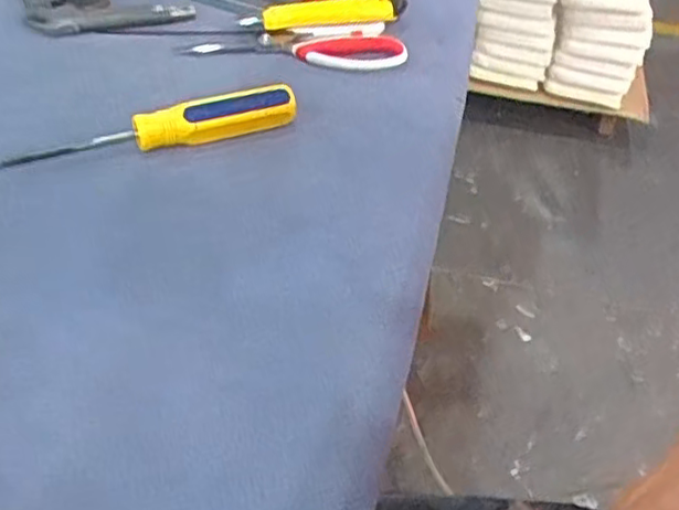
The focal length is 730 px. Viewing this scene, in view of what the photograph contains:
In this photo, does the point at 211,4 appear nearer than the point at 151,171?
No

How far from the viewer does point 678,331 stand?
142.6 cm

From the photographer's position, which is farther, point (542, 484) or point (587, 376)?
point (587, 376)

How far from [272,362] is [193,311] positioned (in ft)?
0.17

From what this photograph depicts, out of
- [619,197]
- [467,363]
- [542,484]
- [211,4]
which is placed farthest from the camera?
[619,197]

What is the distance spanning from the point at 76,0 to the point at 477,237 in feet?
3.57

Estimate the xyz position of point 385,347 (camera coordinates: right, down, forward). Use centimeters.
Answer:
(2.4, 4.9, 38.4)

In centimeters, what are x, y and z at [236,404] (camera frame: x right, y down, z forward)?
(-4.8, 7.0, 34.3)

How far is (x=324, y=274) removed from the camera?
1.350 feet

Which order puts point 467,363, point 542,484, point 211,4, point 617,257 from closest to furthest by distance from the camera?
point 211,4 → point 542,484 → point 467,363 → point 617,257

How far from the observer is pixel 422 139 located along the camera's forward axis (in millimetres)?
543

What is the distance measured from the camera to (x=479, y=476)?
45.87 inches

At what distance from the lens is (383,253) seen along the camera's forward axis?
1.429 feet

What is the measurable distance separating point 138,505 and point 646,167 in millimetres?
1912

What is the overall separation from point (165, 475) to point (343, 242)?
17.6cm

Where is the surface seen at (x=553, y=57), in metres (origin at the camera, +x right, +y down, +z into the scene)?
(0.543, -0.499, 1.819)

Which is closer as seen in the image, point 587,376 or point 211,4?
point 211,4

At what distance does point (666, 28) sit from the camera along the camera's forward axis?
214.9 cm

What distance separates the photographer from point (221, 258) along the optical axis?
412mm

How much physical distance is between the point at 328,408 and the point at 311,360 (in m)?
0.03

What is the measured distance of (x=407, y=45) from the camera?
2.010ft

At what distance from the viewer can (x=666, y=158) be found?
6.457ft

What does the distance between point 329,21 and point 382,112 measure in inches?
4.77
